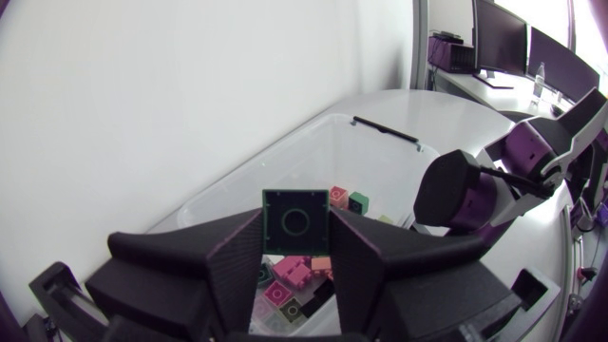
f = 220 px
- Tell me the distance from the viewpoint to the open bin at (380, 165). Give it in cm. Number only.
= 31.1
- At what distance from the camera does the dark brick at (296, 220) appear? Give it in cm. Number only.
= 10.2
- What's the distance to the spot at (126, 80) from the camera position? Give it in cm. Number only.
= 29.0
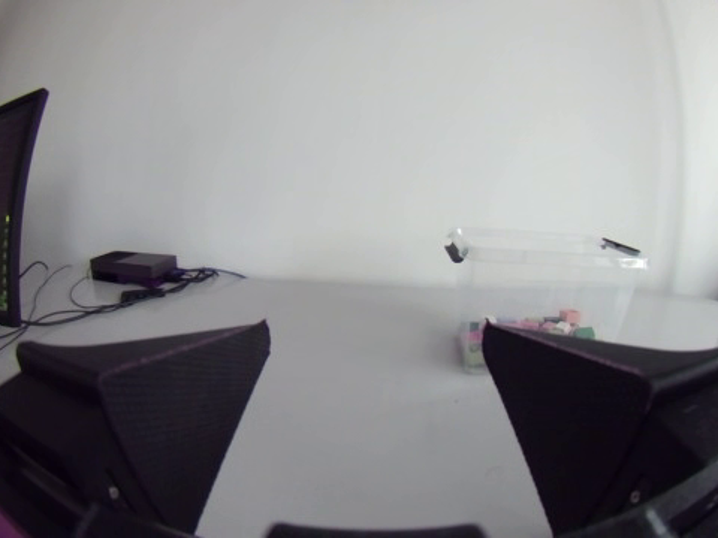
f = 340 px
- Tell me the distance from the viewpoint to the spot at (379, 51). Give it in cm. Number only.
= 67.7
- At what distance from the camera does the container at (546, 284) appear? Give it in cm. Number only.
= 37.3
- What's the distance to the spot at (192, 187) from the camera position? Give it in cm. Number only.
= 79.5
